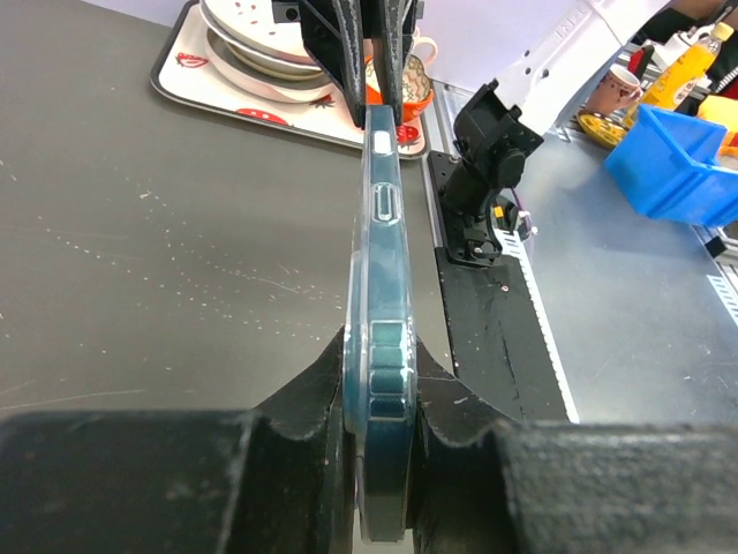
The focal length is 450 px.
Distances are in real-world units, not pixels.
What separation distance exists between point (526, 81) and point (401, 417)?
44.7cm

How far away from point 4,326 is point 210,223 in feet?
0.601

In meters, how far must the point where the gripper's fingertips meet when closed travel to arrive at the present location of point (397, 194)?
0.051

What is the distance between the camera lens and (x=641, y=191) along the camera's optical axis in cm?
72.4

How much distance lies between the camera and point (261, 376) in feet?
1.204

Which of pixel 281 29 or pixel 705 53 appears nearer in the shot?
pixel 281 29

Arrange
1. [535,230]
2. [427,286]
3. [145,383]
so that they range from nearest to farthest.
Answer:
1. [145,383]
2. [427,286]
3. [535,230]

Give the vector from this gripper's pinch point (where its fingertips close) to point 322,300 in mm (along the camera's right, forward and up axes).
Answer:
(-51, 284, -3)

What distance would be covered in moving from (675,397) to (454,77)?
1.948 feet

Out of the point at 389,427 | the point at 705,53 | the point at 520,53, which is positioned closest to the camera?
the point at 389,427

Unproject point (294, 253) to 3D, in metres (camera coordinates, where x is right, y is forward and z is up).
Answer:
(-0.081, 0.456, 0.025)

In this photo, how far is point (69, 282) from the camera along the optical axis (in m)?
0.360

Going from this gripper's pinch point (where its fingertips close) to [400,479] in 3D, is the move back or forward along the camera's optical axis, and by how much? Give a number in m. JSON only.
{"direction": "back", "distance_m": 0.067}

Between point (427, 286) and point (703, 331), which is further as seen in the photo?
point (703, 331)

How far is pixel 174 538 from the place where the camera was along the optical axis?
2.9cm

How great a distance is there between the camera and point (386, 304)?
0.284ft

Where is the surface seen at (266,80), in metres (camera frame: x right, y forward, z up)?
(-0.136, 0.565, 0.249)

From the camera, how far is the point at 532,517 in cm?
3.0

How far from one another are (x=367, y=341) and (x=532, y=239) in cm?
56.5

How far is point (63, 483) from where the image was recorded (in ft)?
0.104

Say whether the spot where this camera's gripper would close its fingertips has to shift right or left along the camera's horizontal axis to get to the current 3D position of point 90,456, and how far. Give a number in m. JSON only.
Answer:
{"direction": "left", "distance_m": 0.022}

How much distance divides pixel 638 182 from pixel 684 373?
0.335 meters

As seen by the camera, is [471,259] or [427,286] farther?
[471,259]

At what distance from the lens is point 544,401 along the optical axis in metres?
0.445

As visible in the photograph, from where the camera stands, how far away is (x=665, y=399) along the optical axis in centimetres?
50.1

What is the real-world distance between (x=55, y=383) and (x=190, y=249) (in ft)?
0.503

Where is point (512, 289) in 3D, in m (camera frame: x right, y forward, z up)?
(0.161, 0.527, -0.013)
